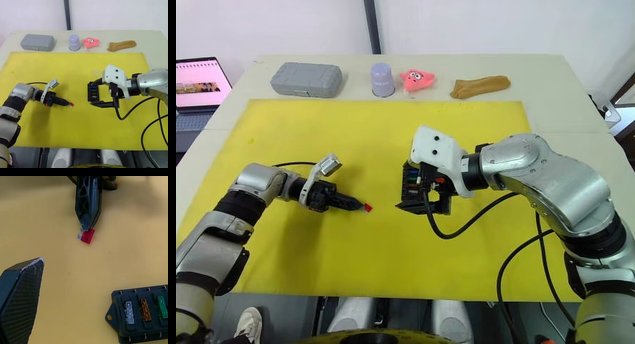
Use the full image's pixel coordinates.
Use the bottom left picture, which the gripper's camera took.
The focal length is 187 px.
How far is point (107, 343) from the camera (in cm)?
17.8
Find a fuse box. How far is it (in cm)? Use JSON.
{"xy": [155, 312], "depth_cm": 17.1}
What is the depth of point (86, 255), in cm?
21.9
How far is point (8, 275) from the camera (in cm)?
7.2
